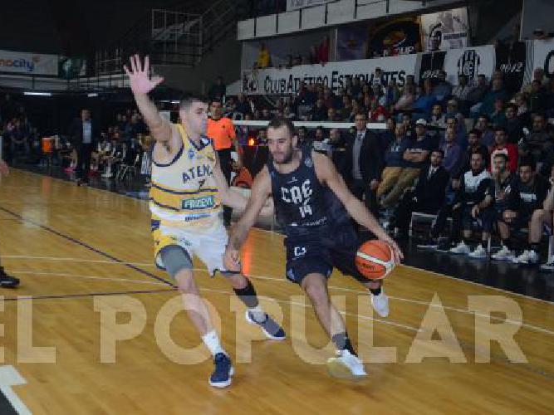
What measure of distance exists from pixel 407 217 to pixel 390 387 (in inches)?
238

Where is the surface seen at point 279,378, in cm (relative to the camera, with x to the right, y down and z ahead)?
(1, 98, 467)

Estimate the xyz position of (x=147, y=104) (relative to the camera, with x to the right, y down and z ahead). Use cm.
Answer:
(-68, -54, 428)

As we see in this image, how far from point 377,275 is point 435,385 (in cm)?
81

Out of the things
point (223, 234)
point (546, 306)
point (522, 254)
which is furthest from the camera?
point (522, 254)

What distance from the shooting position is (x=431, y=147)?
1054 cm

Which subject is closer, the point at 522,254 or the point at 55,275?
the point at 55,275

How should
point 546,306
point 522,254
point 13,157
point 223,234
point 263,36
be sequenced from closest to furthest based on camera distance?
point 223,234, point 546,306, point 522,254, point 263,36, point 13,157

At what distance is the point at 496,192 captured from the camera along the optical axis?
363 inches

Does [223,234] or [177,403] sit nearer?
[177,403]

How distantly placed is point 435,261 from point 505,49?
564 cm

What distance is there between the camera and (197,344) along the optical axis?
5.36m

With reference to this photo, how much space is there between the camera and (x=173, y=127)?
4.68m

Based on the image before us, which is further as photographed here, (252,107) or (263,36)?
(263,36)

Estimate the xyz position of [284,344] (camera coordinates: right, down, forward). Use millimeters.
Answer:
(50, 914, 5447)

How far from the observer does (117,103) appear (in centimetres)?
2669

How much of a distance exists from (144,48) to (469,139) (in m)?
16.5

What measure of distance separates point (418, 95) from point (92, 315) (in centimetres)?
937

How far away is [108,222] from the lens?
38.6ft

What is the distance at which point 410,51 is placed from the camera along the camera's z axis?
18.5 metres

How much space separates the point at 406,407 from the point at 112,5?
27344 millimetres

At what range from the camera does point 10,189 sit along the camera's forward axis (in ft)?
53.5

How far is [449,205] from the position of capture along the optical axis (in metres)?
9.86
